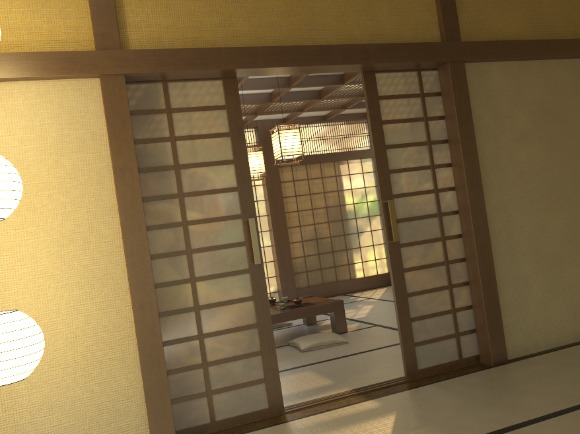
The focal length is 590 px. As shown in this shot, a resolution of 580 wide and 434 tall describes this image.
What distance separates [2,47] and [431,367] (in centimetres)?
345

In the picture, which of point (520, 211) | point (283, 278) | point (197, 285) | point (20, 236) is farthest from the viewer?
point (283, 278)

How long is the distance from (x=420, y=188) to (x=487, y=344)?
123 centimetres

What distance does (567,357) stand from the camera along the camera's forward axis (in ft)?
13.5

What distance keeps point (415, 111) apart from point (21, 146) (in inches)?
105

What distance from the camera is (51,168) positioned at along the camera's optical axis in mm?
3340

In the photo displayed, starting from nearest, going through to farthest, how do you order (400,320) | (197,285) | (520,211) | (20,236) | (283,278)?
(20,236) < (197,285) < (400,320) < (520,211) < (283,278)

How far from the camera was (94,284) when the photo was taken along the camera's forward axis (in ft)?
11.1

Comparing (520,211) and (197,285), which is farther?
(520,211)

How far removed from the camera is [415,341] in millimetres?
4205

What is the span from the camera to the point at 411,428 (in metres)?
3.19

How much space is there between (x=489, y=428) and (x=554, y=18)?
3339 millimetres

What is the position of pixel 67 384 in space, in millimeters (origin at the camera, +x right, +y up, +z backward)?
(-1252, -941, -3287)

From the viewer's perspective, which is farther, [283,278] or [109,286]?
[283,278]

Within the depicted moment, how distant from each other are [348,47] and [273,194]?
216 inches

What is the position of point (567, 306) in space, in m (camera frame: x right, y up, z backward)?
(2.16, -0.70, -4.53)

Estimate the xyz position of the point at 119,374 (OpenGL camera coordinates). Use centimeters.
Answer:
(-99, -92, -338)

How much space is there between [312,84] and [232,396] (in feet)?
14.9

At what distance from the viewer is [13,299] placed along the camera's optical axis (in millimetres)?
3227

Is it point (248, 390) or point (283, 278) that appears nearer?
point (248, 390)

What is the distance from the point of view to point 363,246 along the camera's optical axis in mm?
9925

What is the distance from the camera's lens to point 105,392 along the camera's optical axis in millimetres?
3351

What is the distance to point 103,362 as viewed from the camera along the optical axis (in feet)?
11.0
